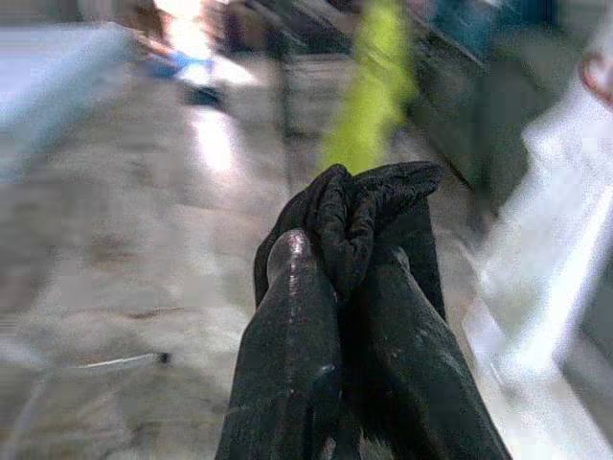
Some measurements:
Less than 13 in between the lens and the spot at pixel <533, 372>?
No.
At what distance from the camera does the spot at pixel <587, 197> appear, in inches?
Approximately 21.9 in.
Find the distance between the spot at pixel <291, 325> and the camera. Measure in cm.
Approximately 5.9 cm.
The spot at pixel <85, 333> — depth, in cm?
Approximately 96.3 cm.
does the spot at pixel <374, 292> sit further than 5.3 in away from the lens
No.
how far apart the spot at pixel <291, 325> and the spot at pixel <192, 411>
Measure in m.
Approximately 0.898 m.
